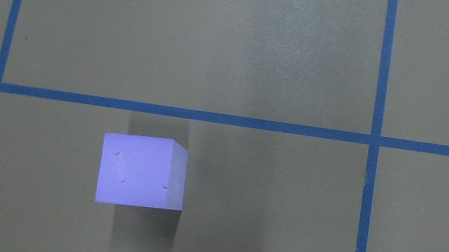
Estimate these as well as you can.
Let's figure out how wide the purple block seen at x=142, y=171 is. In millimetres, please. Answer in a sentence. The breadth of the purple block seen at x=142, y=171 is about 77 mm.
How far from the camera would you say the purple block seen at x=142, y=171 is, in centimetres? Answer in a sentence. The purple block seen at x=142, y=171 has a depth from the camera of 30.6 cm.
